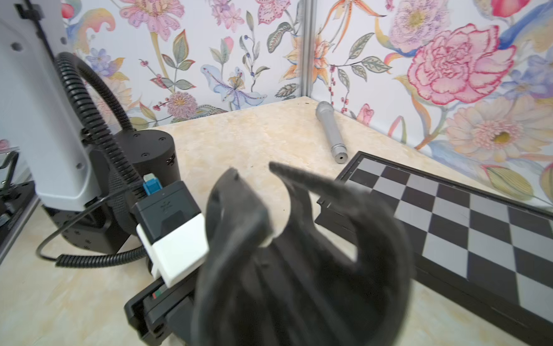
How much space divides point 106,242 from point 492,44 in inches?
23.10

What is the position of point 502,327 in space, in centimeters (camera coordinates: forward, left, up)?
(21.8, -21.1, -13.4)

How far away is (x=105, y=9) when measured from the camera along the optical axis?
1.501 feet

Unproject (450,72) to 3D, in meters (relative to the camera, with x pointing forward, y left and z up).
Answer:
(0.394, -0.321, 0.173)

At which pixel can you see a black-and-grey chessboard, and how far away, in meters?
(476,223), 0.266 meters

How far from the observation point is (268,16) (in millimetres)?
616

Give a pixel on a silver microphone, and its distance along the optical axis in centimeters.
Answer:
(330, 132), 47.2 centimeters

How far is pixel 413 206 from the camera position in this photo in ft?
0.942

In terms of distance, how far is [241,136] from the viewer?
20.62 inches

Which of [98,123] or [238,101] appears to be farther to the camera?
[238,101]

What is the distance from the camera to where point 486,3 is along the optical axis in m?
0.328

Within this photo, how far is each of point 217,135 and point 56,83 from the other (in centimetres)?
37.6

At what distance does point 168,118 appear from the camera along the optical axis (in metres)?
0.637

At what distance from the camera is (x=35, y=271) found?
0.259 meters

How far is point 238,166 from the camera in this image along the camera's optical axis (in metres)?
0.423

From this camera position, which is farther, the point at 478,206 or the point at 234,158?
the point at 234,158

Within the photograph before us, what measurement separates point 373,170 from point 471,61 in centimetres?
25.1

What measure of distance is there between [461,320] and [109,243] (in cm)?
36.3

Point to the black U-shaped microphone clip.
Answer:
(302, 240)

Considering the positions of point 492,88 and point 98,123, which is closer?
point 98,123
